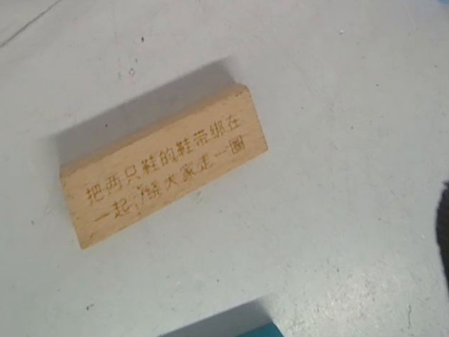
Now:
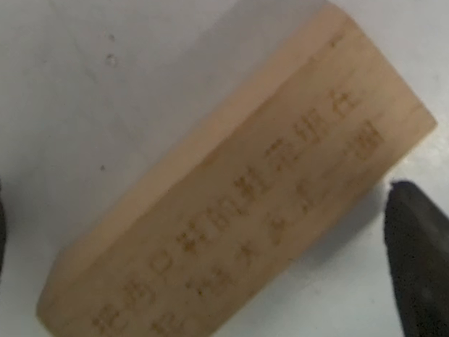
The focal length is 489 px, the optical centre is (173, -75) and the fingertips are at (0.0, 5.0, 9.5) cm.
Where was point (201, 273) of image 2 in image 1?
[146, 183]
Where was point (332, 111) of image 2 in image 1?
[227, 125]
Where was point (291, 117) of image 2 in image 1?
[210, 121]
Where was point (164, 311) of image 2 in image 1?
[123, 198]
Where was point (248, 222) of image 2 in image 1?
[175, 165]
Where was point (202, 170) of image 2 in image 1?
[163, 132]
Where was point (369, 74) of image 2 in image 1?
[247, 114]
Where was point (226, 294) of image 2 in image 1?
[154, 199]
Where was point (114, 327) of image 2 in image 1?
[96, 197]
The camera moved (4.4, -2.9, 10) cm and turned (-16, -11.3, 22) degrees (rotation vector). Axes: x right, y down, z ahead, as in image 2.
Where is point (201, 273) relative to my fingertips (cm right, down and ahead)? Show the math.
Same point in image 1: (146, 183)
Lens distortion: small
With the camera's turn undone = (146, 183) rotated by (16, 11.3, -22) degrees = (306, 9)
Parallax in y = 9 - 273 = -264 px
Pixels from centre = 9 - (-75) = 84 px
Depth = (focal length * move down - pixels from centre * move ahead) / parallax = (489 * (-2.9) - 84 * 10) / (-264) = (-1418.1 - 840) / (-264) = -2258.1 / (-264) = 8.6 cm
Right of the camera ≈ 0.5 cm
Down from the camera ≈ 5.7 cm
From the fingertips = (right, down, depth) - fingertips = (0.5, 5.7, 8.6) - (0.0, 5.0, 9.5) = (0.5, 0.7, -0.9) cm
Between the fingers? yes
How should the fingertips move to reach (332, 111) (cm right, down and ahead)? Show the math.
Same point in image 1: (227, 125)
Lens distortion: small
With the camera's turn undone = (227, 125) rotated by (16, 11.3, -22) degrees = (366, -64)
Parallax in y = -64 - 111 = -175 px
Pixels from centre = -64 - (-75) = 11 px
Depth = (focal length * move down - pixels from centre * move ahead) / parallax = (489 * (-2.9) - 11 * 10) / (-175) = (-1418.1 - 110) / (-175) = -1528.1 / (-175) = 8.7 cm
Right of the camera ≈ 2.8 cm
Down from the camera ≈ 3.1 cm
From the fingertips = (right, down, depth) - fingertips = (2.8, 3.1, 8.7) - (0.0, 5.0, 9.5) = (2.8, -1.9, -0.8) cm
Between the fingers? no
